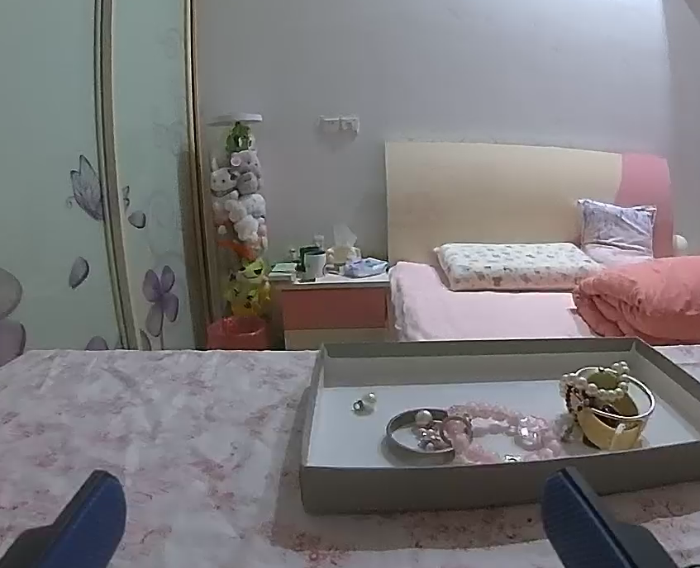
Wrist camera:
- excess range of the surface at <364, 197> relative to the shallow grey tray at <511, 489>: 2.07 m
- the nightstand at <332, 300> camera depth: 2.08 m
- the surface at <445, 553> depth (from camera): 0.24 m
